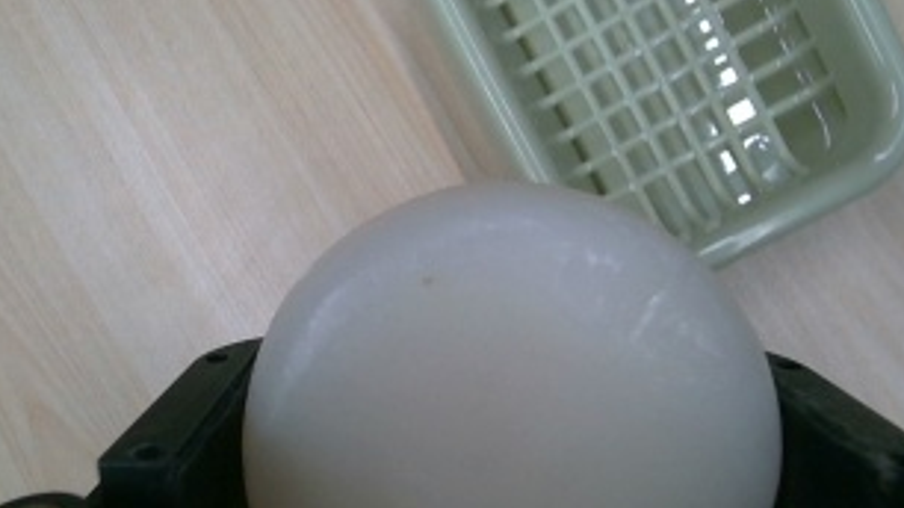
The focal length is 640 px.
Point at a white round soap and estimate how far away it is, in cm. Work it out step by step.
Location: (512, 423)
Opposite edges: (246, 434), (778, 434)
Apparent size = 778 - 246 = 532 px
Actual size ~ 6.4 cm
Depth = focal length * actual size / apparent size = 640 * 6.4 / 532 = 7.7 cm
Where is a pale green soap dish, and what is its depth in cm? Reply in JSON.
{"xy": [704, 98], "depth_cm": 16.1}
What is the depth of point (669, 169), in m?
0.165
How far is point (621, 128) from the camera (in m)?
0.165
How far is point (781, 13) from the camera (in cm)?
15.4
